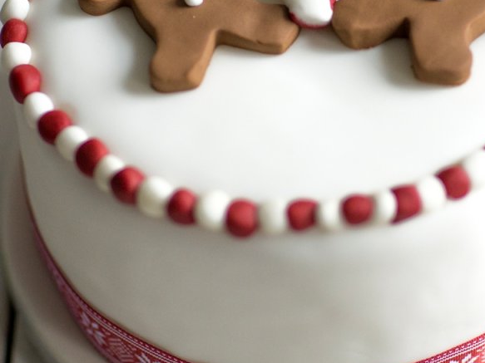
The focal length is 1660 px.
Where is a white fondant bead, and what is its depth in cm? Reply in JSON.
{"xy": [480, 167], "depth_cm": 51.7}
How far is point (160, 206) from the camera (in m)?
0.515
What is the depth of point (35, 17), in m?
0.565
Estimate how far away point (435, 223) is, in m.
0.518
